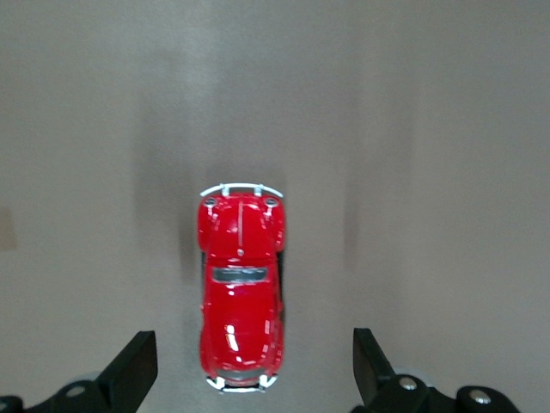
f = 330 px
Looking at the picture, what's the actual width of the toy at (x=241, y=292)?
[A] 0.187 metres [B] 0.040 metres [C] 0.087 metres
B
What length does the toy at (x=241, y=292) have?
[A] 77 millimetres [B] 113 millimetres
B
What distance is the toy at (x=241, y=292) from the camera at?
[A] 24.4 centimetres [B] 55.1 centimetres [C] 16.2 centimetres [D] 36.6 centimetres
C
